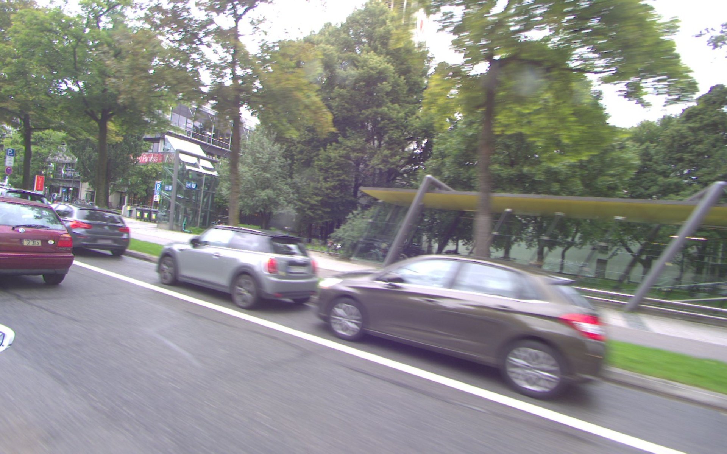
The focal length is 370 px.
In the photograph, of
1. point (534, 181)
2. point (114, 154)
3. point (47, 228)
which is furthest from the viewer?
point (114, 154)

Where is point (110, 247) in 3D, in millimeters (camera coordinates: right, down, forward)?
(-7526, 300, 11044)

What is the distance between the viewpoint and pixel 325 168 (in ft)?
93.1

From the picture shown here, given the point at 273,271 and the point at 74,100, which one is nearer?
the point at 273,271

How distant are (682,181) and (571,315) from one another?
29741mm

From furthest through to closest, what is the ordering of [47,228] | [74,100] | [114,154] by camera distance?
1. [114,154]
2. [74,100]
3. [47,228]

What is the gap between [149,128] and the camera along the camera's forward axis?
57.0 ft

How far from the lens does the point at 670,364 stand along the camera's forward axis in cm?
619

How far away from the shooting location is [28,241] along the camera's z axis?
540 cm

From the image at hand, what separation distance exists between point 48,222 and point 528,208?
605 inches

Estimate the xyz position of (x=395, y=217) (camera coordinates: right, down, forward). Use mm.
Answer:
(1559, -954, 18920)

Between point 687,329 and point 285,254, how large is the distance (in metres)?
10.8

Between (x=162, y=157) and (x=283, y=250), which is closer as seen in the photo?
(x=283, y=250)

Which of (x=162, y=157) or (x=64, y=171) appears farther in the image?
(x=64, y=171)

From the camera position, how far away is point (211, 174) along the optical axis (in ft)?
92.9

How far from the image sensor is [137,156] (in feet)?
167

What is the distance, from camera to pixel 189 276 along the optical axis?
766 centimetres

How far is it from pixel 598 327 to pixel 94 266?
10.7 metres

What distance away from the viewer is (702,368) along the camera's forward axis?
6.11 meters

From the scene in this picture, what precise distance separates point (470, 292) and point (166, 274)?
648 cm

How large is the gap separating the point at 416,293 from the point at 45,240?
18.1 ft

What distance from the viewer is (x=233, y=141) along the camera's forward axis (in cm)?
1132

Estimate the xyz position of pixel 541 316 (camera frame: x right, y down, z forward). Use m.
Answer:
(2.04, 0.88, 4.31)
